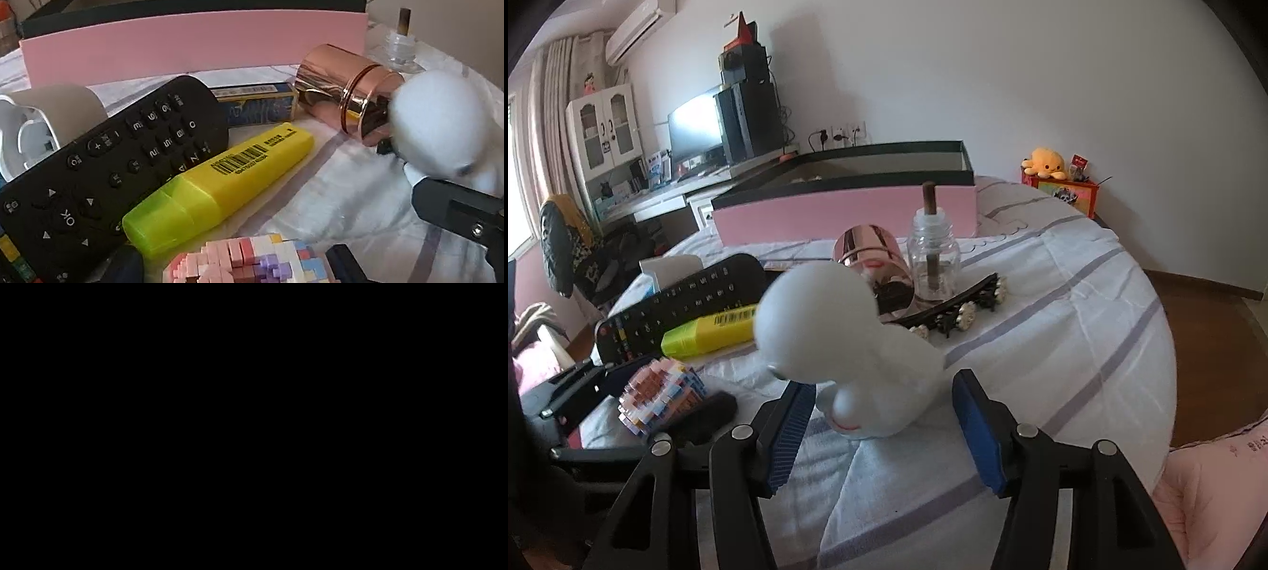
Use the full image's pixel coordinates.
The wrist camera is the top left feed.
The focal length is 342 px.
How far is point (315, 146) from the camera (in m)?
0.175
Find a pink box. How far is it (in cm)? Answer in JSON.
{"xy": [195, 48], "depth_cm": 24.4}
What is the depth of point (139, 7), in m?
0.218
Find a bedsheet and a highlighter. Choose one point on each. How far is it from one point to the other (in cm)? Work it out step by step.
Bedsheet: at (378, 198), depth ≈ 14.2 cm
Highlighter: at (222, 186), depth ≈ 12.8 cm
Offset across the image ≈ 6.9 cm
Depth offset = 14.2 - 12.8 = 1.4 cm
Straight-line distance = sqrt(offset across the image^2 + depth offset^2) = sqrt(6.9^2 + 1.4^2) = 7.0 cm
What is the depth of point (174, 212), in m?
0.118
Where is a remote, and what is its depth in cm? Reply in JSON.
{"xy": [84, 198], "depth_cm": 11.1}
